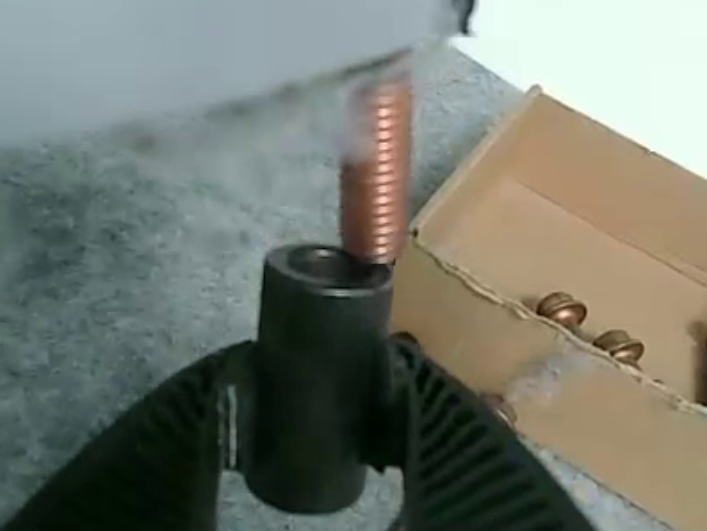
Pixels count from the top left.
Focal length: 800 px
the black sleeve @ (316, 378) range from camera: 11 cm
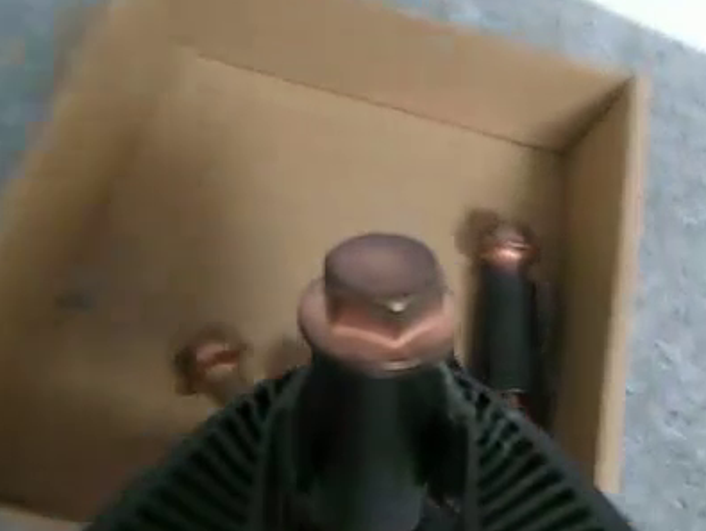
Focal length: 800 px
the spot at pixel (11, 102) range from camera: 26 cm
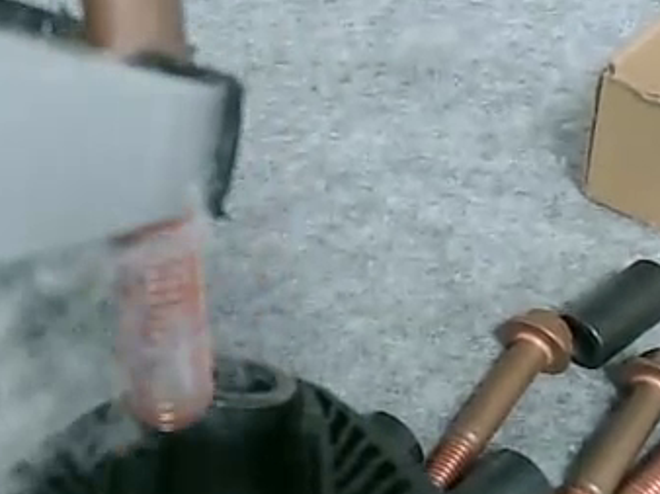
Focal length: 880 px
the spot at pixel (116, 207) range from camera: 8 cm
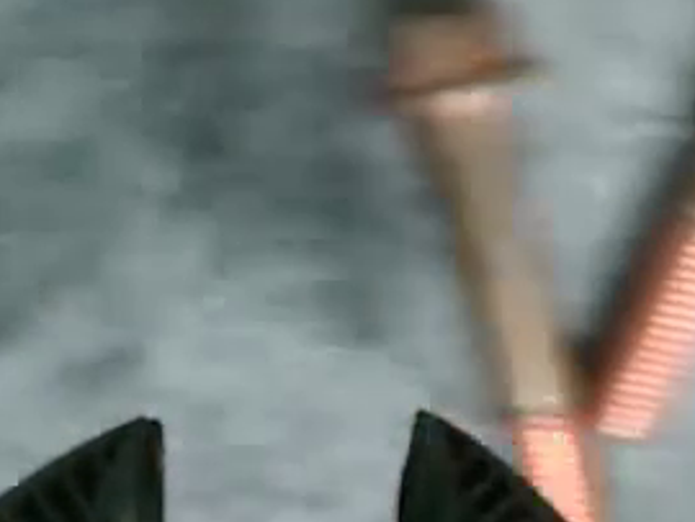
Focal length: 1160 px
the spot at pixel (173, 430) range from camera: 14 cm
